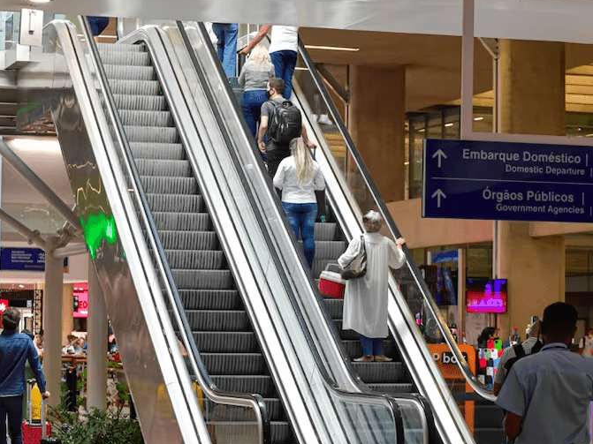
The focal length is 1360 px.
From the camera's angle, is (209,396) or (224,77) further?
(224,77)

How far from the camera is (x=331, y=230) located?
1457 cm

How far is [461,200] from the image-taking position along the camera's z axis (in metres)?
8.12

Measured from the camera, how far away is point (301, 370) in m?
12.1

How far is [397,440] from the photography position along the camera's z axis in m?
10.5

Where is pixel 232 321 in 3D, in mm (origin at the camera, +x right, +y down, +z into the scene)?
(-612, 963, 13181)

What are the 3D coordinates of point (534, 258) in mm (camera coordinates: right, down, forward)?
(4503, 687, 25644)

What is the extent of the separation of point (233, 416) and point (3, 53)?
359 inches

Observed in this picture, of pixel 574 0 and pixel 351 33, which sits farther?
pixel 351 33

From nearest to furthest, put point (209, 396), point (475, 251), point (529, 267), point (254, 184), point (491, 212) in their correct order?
point (491, 212) < point (209, 396) < point (254, 184) < point (529, 267) < point (475, 251)

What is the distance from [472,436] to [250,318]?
246 centimetres

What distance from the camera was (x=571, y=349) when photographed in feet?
20.7

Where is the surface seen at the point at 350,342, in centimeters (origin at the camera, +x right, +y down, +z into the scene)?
(52, 116, 1302)

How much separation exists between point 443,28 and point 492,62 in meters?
20.5

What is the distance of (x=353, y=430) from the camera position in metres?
11.2

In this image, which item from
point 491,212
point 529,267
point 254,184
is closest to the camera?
point 491,212

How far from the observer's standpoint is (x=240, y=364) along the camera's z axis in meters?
12.7

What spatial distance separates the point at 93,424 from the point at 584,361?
32.3 ft

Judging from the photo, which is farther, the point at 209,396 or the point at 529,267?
the point at 529,267

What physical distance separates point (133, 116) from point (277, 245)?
11.5ft

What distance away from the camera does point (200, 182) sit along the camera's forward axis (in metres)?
14.7

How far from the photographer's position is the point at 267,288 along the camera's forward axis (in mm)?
12968

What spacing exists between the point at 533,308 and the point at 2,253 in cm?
2166
